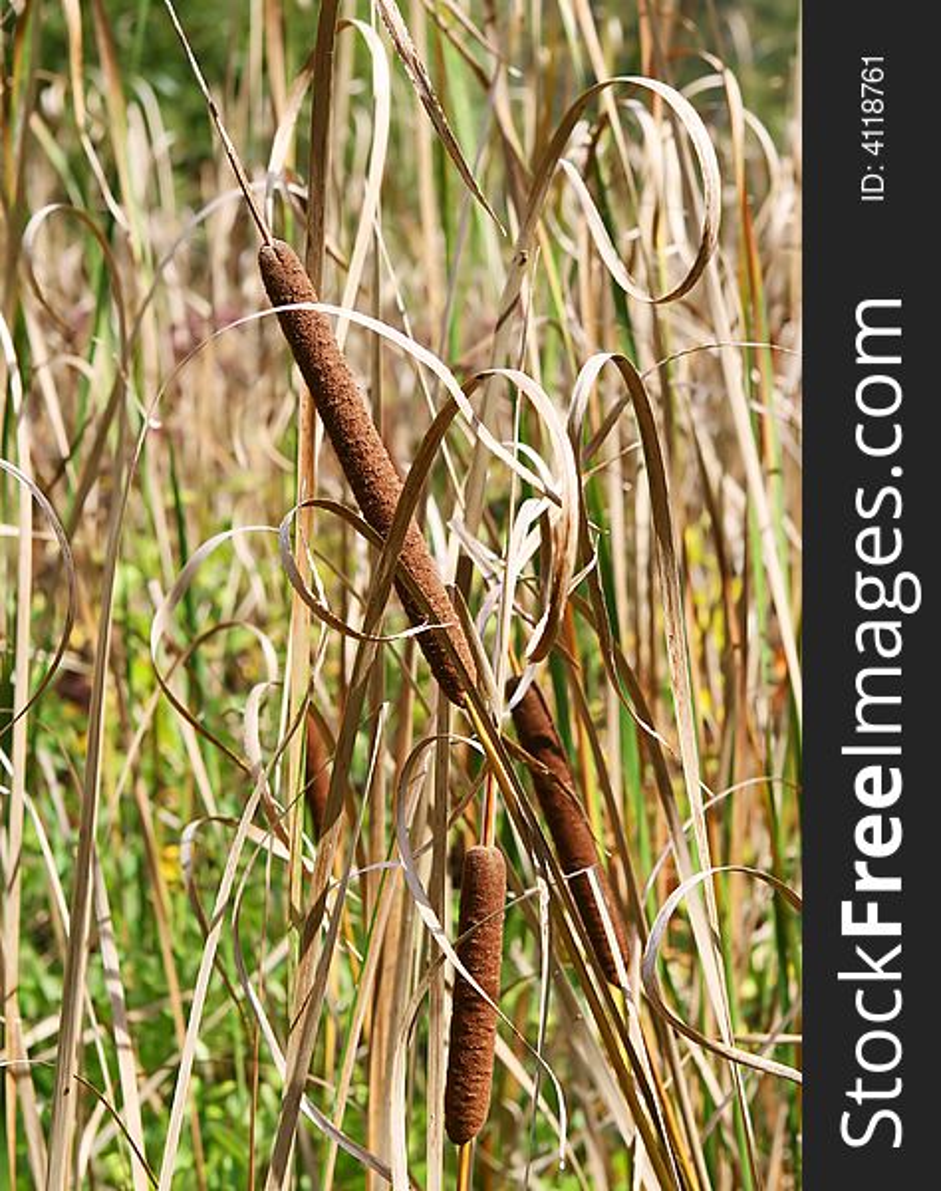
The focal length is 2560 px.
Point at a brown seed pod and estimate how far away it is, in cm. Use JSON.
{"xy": [362, 459], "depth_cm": 101.5}
